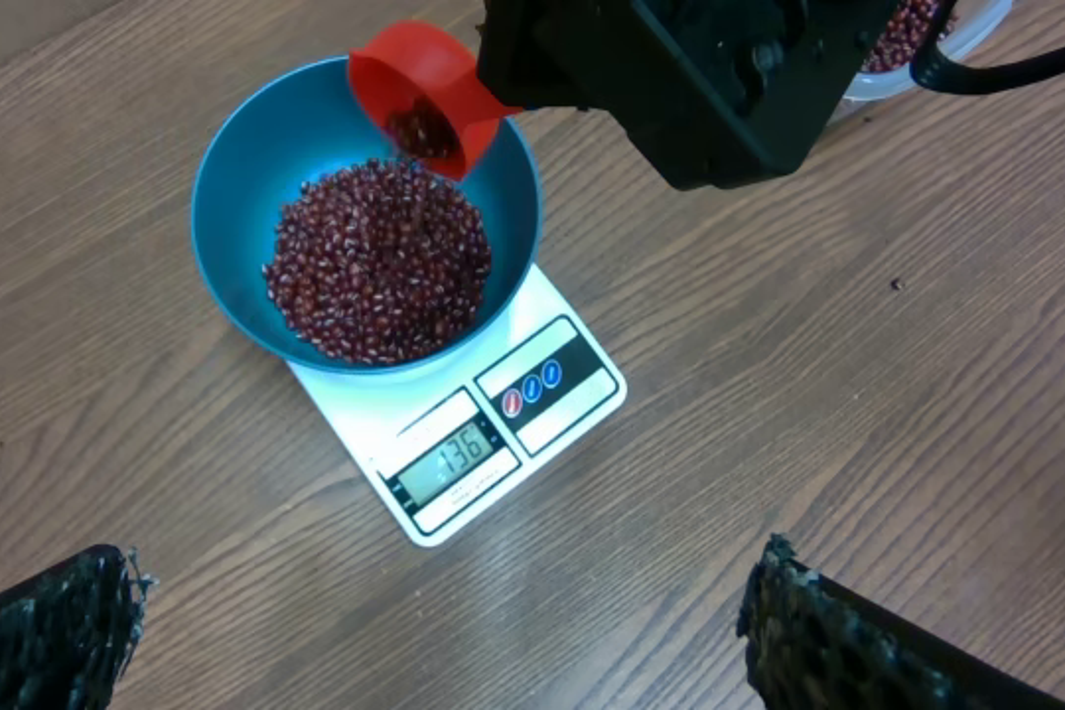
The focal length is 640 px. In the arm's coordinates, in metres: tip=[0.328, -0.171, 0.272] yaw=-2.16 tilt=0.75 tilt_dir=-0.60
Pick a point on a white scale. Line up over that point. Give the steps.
White scale: pixel (492, 444)
Going straight down, the gripper lands at: (437, 558)
Offset right in the picture ≈ 0.029 m
Offset up in the picture ≈ 0.060 m
Picture right, in the arm's axes = (cos(yaw), sin(yaw)) = (cos(-2.16), sin(-2.16)) = (-0.556, -0.831)
Picture up, in the arm's axes = (-sin(yaw), cos(yaw)) = (0.831, -0.556)
Move = offset right × picture right + offset up × picture up = 0.029 × (-0.556, -0.831) + 0.060 × (0.831, -0.556) = (0.034, -0.057) m
Goal = tip + move = (0.328, -0.171) + (0.034, -0.057) = (0.362, -0.228) m
Distance to move = √(0.034² + (-0.057)²) = 0.066 m
Lined up before moving (within 0.02 m)? 0.066 ≥ 0.02, so no
